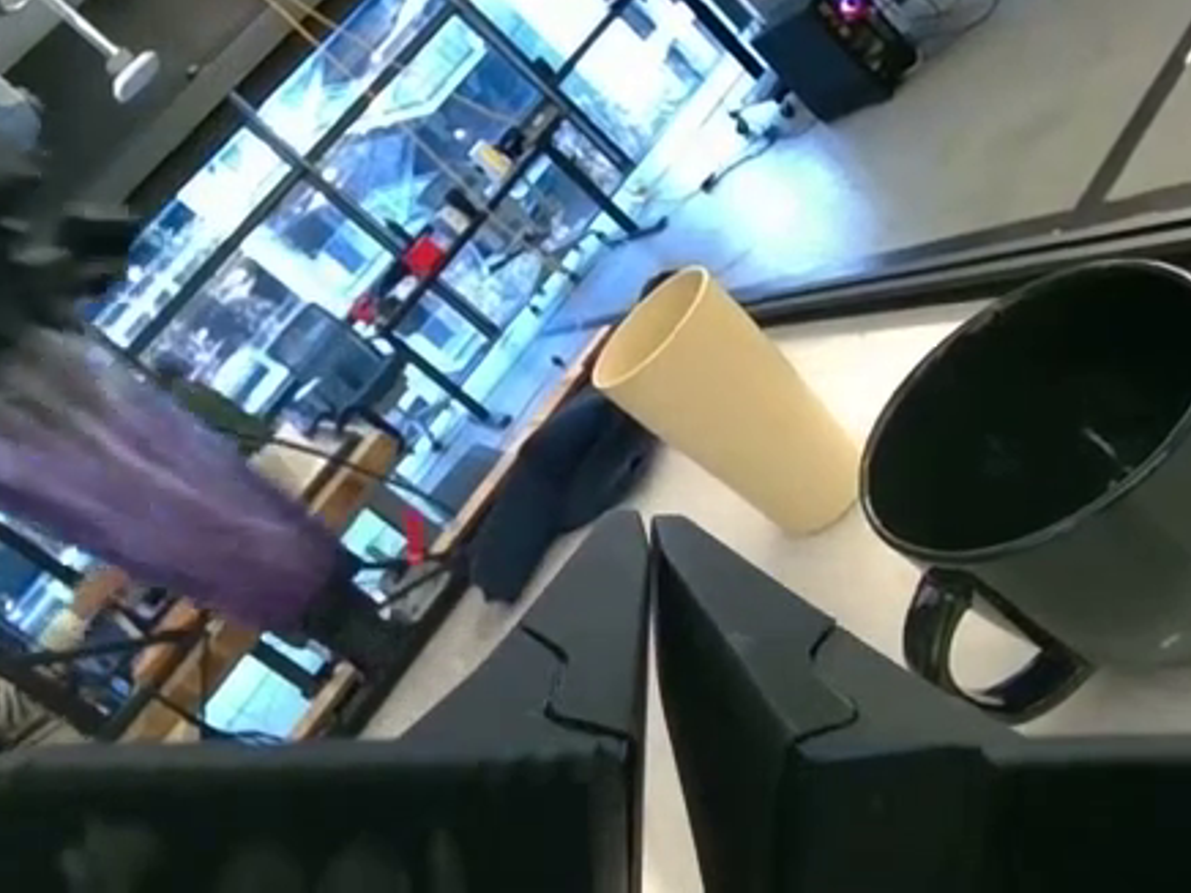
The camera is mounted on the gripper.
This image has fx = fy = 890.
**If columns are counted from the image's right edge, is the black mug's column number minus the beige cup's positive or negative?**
negative

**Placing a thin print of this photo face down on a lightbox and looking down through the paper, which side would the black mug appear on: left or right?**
left

